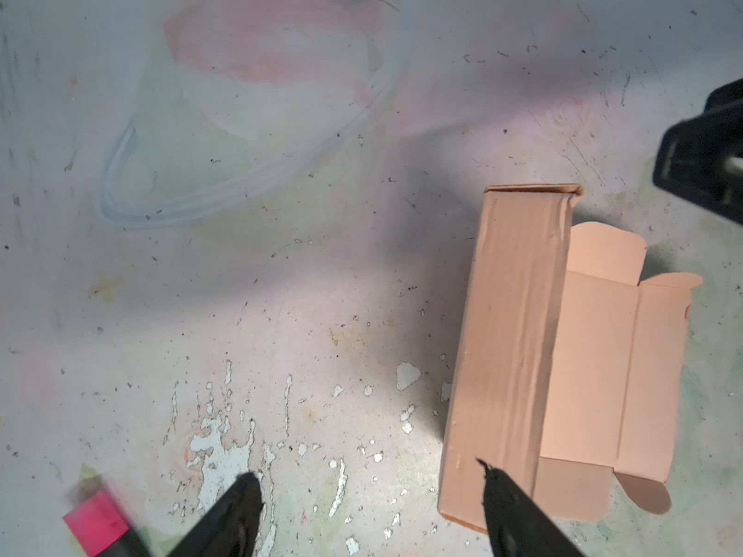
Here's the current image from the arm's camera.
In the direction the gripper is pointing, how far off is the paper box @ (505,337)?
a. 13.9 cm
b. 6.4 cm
b.
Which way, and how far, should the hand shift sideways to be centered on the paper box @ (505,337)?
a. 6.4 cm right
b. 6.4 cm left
a.
